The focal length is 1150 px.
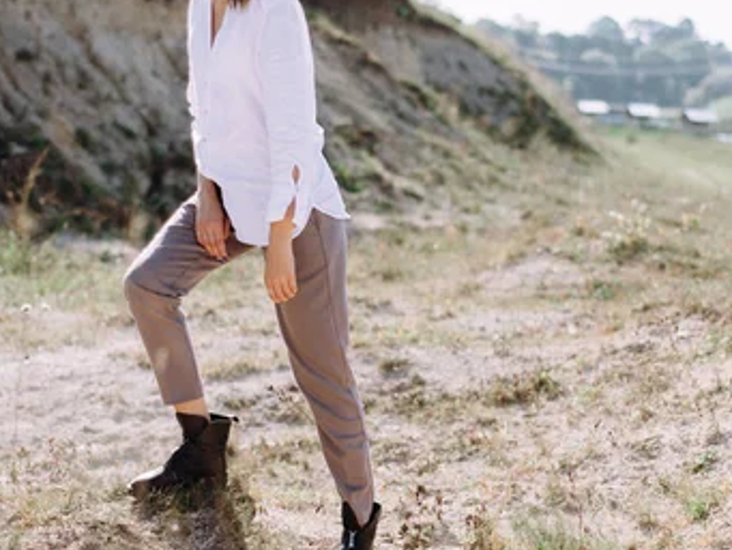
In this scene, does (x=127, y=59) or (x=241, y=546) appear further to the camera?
(x=127, y=59)

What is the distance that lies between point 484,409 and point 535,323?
219cm

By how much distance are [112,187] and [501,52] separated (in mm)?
14170

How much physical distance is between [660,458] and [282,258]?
252 centimetres

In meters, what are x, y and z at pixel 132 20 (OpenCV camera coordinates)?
(-3.07, -3.35, 15.43)

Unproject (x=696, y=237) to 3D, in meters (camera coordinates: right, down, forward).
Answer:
(3.58, -0.41, 12.21)

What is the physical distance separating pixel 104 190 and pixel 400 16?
1135 cm

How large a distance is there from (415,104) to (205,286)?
10.1 meters

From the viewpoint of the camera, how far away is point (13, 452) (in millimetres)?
5647

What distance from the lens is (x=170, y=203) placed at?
1346 centimetres

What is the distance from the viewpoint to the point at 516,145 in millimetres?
21736

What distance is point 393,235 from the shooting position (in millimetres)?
13597

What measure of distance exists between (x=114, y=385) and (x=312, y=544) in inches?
110

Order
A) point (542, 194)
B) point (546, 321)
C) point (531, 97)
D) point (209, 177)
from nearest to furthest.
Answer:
point (209, 177) < point (546, 321) < point (542, 194) < point (531, 97)

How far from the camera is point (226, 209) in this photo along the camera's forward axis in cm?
395

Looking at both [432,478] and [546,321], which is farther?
[546,321]

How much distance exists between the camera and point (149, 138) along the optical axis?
46.6 feet

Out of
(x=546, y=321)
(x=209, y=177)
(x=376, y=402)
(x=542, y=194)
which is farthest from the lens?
(x=542, y=194)

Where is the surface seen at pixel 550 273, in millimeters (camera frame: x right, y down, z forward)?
(1748, -10, 10760)

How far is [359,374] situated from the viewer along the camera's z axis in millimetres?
7423

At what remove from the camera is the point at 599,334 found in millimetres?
7982

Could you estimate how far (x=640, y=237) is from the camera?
11132 millimetres
